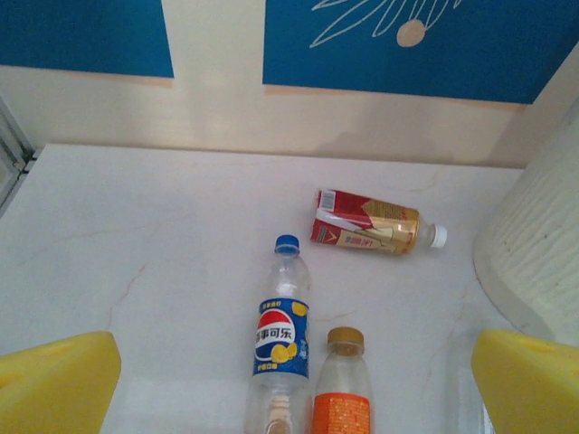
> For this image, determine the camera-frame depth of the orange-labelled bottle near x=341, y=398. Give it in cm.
32.6 centimetres
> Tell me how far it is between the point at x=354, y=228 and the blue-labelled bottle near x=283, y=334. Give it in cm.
16.8 centimetres
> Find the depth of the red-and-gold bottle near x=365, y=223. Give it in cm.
45.3 centimetres
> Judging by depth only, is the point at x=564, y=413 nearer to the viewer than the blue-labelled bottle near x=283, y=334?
Yes
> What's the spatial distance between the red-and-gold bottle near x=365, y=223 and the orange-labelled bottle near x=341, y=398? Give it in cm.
20.9 centimetres
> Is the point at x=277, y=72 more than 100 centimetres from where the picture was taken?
No
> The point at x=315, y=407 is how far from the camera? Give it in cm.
33.8 centimetres
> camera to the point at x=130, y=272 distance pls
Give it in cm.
44.3 centimetres
